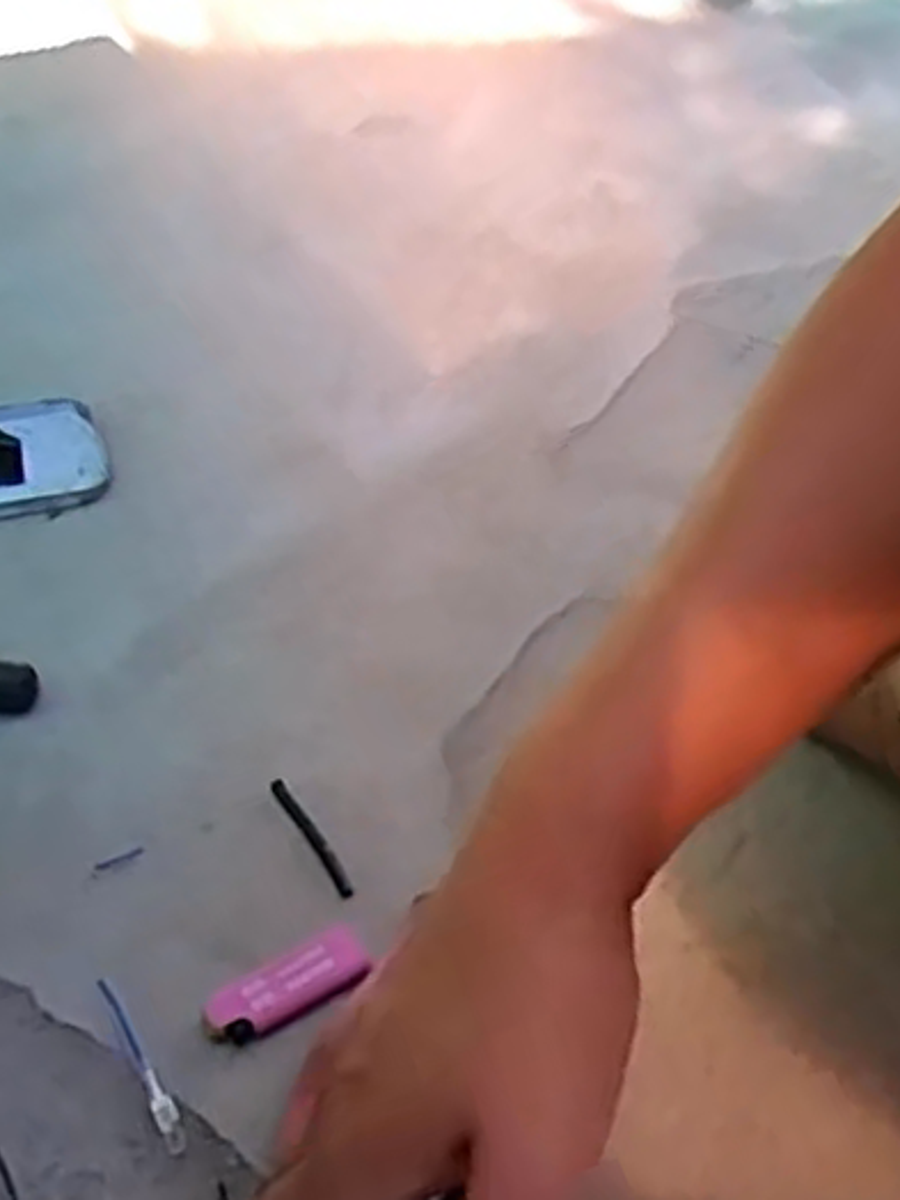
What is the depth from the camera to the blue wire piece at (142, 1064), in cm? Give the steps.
Edge pixels: (108, 981), (179, 1153)
Actual span across the line of sight: about 6.7 cm
Apparent span = sqrt((179 - 108)^2 + (1153 - 981)^2) = 186 px
Focal length: about 1360 px
Depth = focal length * actual span / apparent span = 1360 * 6.7 / 186 = 49.0 cm
